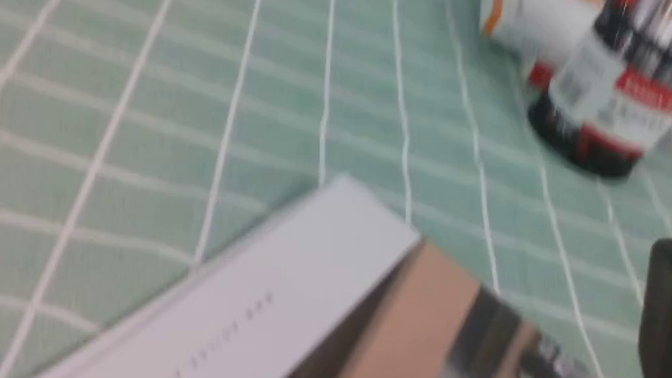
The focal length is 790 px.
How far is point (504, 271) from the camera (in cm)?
40.1
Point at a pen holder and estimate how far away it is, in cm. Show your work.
Location: (621, 87)
Edge pixels: (576, 165), (659, 45)
Span in the image = √((659 − 576)² + (165 − 45)²) = 146 px
True span ≈ 9.4 cm
Distance = focal length × true span / span in the image = 790 × 9.4 / 146 = 50.9 cm
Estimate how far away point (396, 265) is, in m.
0.346
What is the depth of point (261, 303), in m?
0.304
